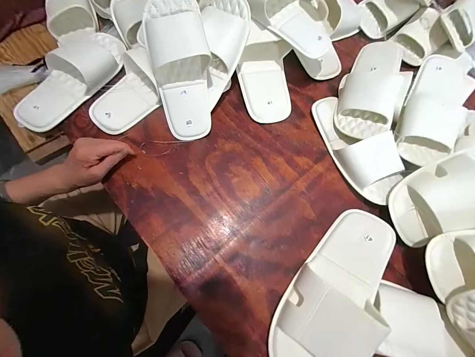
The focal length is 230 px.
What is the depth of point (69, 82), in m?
0.39
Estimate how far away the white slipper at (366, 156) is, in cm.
41.2
